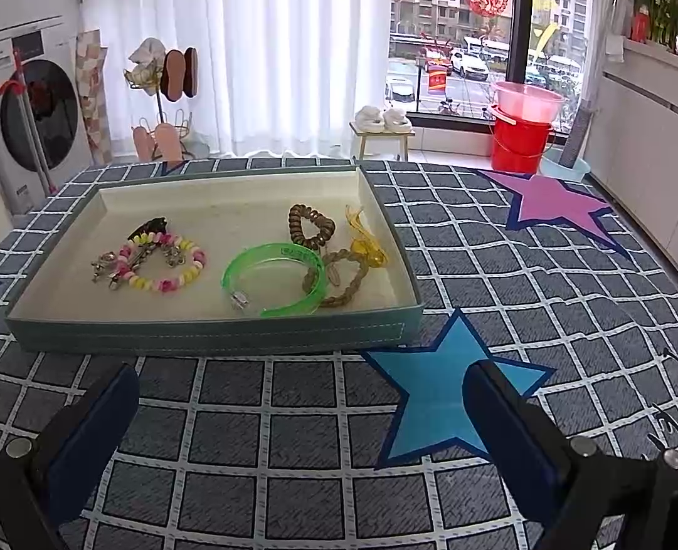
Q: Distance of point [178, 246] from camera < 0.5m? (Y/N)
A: Y
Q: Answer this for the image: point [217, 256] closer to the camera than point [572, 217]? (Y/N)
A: Y
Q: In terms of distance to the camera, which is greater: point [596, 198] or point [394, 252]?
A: point [596, 198]
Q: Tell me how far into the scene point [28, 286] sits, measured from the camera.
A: 0.228m
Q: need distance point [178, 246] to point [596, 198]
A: 0.530m
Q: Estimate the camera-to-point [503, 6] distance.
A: 1.532m
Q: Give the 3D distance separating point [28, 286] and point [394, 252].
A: 0.289m
